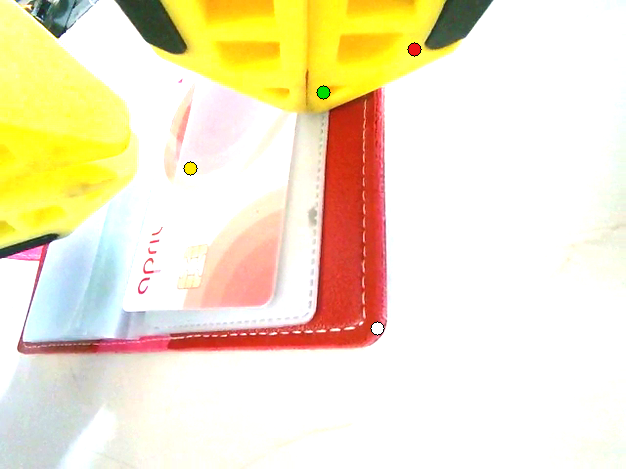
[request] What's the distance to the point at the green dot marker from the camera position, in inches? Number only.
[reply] 3.2
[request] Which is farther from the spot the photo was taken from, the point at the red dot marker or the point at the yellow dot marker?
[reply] point at the yellow dot marker
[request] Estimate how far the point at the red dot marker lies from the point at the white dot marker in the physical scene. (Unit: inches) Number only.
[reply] 1.9
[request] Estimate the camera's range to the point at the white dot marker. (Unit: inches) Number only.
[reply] 2.6
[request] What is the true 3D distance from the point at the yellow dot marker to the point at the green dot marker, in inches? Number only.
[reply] 2.1
